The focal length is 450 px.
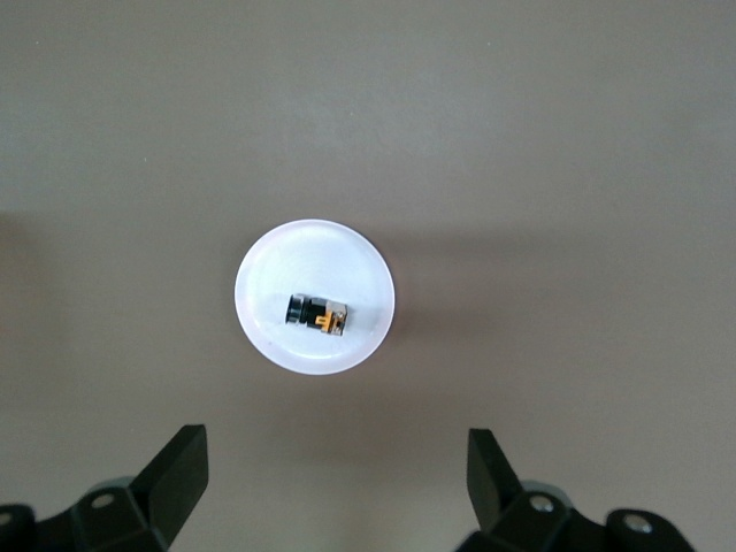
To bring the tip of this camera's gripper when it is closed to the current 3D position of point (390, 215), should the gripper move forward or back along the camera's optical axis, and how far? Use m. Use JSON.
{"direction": "forward", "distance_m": 0.338}

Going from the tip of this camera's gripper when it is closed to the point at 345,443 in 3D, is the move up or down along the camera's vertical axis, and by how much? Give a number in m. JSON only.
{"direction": "down", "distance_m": 0.152}

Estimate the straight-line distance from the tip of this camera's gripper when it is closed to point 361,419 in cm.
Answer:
41.2

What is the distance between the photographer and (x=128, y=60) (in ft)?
1.568

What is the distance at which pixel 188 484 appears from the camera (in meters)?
0.134

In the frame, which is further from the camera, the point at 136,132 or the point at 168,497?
the point at 136,132

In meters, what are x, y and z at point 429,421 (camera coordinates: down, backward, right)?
(0.179, -0.554, 0.073)

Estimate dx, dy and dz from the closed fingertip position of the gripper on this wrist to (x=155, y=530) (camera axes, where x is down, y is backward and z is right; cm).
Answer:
(0.5, 5.1, -4.4)

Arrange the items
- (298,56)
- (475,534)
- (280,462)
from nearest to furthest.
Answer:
(475,534)
(298,56)
(280,462)

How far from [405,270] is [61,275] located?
0.416 m

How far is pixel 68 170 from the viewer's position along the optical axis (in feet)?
1.664

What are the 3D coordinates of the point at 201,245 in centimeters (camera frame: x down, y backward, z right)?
(-3.8, -52.0, -19.8)

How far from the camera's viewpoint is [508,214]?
49.5 cm

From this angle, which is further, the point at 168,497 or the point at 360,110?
the point at 360,110

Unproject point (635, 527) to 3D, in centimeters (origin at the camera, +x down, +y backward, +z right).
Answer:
(5.3, -9.4, 5.7)

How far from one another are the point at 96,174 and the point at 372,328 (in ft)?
1.194

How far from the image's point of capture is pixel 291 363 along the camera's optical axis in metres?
0.534

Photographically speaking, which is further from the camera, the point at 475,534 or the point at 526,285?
the point at 526,285

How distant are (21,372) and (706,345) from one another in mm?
846

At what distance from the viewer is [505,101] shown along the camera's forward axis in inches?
18.48

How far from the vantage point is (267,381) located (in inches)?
21.82

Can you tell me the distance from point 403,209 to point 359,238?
59 mm

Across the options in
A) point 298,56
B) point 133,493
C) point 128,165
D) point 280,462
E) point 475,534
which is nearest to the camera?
point 475,534

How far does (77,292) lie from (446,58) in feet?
1.671

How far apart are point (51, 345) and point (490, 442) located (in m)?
0.611

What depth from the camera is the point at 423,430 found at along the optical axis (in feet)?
1.829

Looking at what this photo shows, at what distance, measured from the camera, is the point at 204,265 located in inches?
20.66
